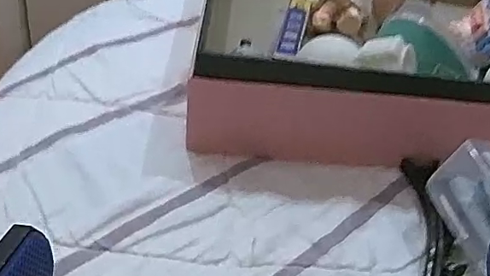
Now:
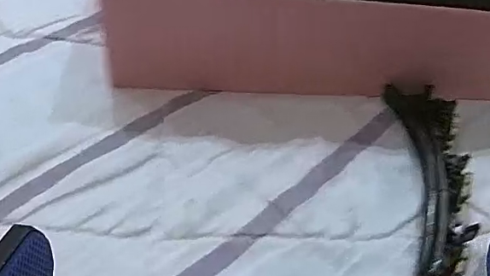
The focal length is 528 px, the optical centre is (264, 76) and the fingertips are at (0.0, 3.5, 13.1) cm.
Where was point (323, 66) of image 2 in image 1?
[353, 142]
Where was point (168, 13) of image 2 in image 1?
[239, 99]
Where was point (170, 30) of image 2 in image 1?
[239, 112]
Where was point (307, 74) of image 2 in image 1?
[341, 149]
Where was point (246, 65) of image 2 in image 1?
[293, 140]
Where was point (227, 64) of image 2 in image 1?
[278, 138]
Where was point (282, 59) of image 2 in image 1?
[322, 137]
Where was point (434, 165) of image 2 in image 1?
[435, 220]
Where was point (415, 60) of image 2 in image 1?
[425, 140]
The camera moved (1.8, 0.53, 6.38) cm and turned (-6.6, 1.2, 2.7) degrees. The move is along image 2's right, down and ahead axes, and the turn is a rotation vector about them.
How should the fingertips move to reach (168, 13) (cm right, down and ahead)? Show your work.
Match in image 1: (239, 99)
Lens distortion: small
Without the rotation = (239, 99) rotated by (6.6, -1.2, -2.7) degrees = (228, 40)
Parallax in x = 228 - 168 = 60 px
Pixels from centre = 228 - 264 = -36 px
Depth = (focal length × move right - pixels from centre × move ahead) / parallax = (528 × 1.8 - (-36) × 6.38) / 60 = (950.4 - (-229.68)) / 60 = 1180.08 / 60 = 19.7 cm
Right of the camera = (x - centre x) × depth / focal length = (168 - 264) × 19.7 / 528 = -3.6 cm
Down from the camera = (y - centre y) × depth / focal length = (13 - 76) × 19.7 / 528 = -2.4 cm
Offset = (right, down, depth) - fingertips = (-3.6, -2.4, 19.7) - (0.0, 3.5, 13.1) = (-3.6, -5.9, 6.6) cm
Would closing now pinch that exact spot? no
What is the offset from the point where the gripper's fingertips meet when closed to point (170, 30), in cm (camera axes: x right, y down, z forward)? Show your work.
Match in image 1: (239, 112)
Lens distortion: small
Without the rotation = (239, 112) rotated by (6.6, -1.2, -2.7) degrees = (228, 53)
Parallax in x = 228 - 170 = 58 px
Pixels from centre = 228 - 264 = -36 px
Depth = (focal length × move right - pixels from centre × move ahead) / parallax = (528 × 1.8 - (-36) × 6.38) / 58 = (950.4 - (-229.68)) / 58 = 1180.08 / 58 = 20.3 cm
Right of the camera = (x - centre x) × depth / focal length = (170 - 264) × 20.3 / 528 = -3.6 cm
Down from the camera = (y - centre y) × depth / focal length = (30 - 76) × 20.3 / 528 = -1.8 cm
Offset = (right, down, depth) - fingertips = (-3.6, -1.8, 20.3) - (0.0, 3.5, 13.1) = (-3.6, -5.3, 7.2) cm
Would closing now pinch that exact spot? no
